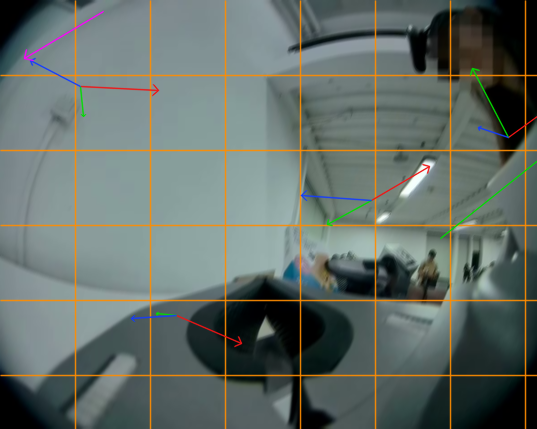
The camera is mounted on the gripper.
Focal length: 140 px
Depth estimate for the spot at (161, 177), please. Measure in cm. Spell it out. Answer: Forty-five centimetres
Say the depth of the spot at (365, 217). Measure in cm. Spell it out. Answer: Four hundred forty-two centimetres
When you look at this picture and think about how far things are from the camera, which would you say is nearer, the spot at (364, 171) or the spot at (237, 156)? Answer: The spot at (237, 156)
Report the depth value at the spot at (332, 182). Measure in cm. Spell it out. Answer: Three hundred three centimetres
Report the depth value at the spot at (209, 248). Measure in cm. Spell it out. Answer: Sixty-nine centimetres
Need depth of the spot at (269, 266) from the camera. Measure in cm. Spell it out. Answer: One hundred thirty-two centimetres
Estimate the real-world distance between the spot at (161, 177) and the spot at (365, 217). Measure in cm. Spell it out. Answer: Five hundred sixty-four centimetres
